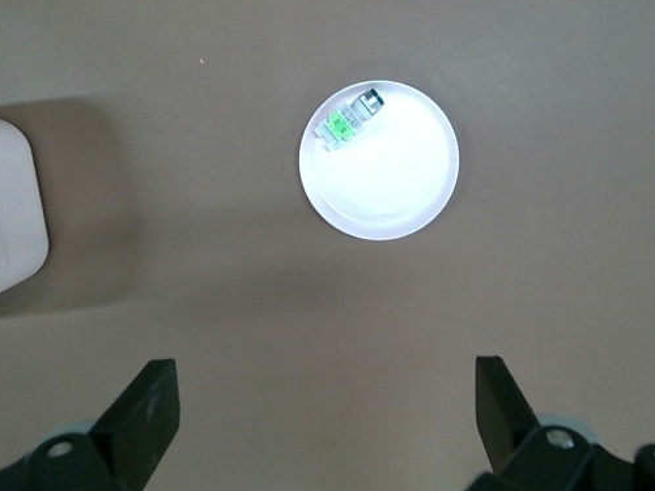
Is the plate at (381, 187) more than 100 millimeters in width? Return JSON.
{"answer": true}
